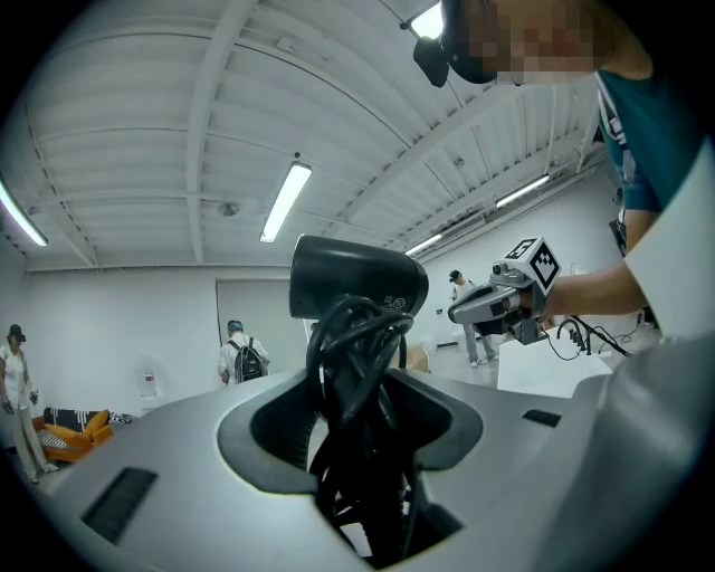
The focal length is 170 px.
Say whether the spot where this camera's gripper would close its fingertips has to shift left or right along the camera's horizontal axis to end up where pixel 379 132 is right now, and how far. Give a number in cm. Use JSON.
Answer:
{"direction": "right", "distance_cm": 22.1}

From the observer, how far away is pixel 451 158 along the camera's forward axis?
1798mm

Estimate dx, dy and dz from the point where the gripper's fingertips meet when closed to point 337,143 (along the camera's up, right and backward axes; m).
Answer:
(1.472, -0.189, -1.253)

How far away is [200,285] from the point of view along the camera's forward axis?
7.317ft

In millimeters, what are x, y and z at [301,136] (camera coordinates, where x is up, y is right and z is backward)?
(1364, -500, -1187)

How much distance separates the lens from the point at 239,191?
150.5cm

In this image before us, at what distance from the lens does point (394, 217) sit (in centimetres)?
296.1

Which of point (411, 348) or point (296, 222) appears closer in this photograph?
point (296, 222)

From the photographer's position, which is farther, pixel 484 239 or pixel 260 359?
pixel 484 239

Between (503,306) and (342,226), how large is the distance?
2.573m

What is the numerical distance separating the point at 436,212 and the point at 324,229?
7.551 ft

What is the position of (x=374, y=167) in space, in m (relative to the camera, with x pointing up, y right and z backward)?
(1.443, 0.222, -1.768)

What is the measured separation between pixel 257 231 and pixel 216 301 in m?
1.380

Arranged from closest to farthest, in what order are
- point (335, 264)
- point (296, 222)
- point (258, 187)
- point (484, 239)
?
1. point (335, 264)
2. point (258, 187)
3. point (296, 222)
4. point (484, 239)

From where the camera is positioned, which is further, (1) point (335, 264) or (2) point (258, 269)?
(2) point (258, 269)

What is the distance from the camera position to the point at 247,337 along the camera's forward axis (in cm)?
180.8

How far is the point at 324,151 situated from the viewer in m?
1.410

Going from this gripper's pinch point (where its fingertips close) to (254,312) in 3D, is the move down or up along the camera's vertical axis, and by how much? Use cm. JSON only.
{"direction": "down", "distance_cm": 41.3}

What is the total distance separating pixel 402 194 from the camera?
7.913ft

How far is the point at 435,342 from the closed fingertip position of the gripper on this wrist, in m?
5.363

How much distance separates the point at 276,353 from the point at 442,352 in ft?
13.238

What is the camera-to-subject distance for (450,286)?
173.68 inches

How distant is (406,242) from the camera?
143.23 inches

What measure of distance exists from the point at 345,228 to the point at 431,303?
142.80 inches

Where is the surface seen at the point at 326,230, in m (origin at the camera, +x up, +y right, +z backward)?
(0.977, -0.513, -2.815)

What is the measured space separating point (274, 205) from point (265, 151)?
0.528 metres

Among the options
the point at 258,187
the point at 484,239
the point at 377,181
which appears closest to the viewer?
the point at 258,187
